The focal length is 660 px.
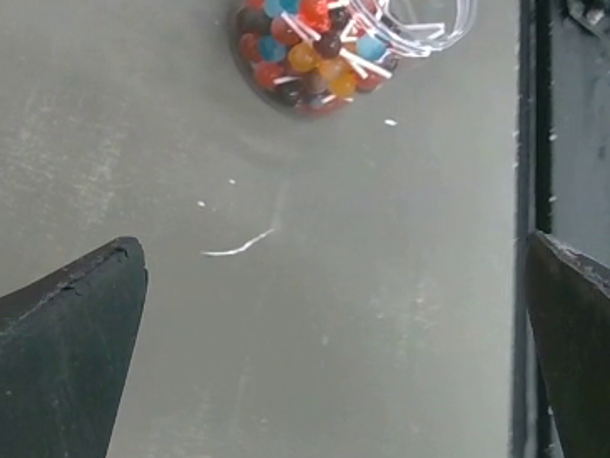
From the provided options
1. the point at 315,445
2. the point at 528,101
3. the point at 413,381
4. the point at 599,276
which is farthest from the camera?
the point at 528,101

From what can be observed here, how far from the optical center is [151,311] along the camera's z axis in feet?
0.940

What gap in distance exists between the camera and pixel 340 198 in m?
0.362

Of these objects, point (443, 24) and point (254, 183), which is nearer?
point (443, 24)

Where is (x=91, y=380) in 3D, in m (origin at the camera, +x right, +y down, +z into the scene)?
(-0.039, 0.027, 0.122)

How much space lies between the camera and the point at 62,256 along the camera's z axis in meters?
0.270

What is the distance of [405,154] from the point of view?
0.399m

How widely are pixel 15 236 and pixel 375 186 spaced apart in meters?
0.196

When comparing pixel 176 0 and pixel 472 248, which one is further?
pixel 472 248

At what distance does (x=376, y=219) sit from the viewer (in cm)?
37.3

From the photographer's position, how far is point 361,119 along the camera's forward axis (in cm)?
38.4

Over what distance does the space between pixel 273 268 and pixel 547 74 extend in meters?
0.323

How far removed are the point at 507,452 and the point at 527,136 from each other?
225 millimetres

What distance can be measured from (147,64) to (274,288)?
0.409 feet

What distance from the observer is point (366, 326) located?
0.353 m

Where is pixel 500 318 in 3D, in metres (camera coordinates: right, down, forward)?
(0.124, 0.056, 0.417)

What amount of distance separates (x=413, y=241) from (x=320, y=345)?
93mm

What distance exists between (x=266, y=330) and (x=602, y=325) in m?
0.224

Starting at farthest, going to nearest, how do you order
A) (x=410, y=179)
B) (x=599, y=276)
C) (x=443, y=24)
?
1. (x=410, y=179)
2. (x=443, y=24)
3. (x=599, y=276)

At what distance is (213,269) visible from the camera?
30.8cm

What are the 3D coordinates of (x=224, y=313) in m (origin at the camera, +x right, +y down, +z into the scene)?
(-0.037, 0.038, 0.307)

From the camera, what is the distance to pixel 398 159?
394 mm

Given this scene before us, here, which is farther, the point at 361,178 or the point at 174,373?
the point at 361,178
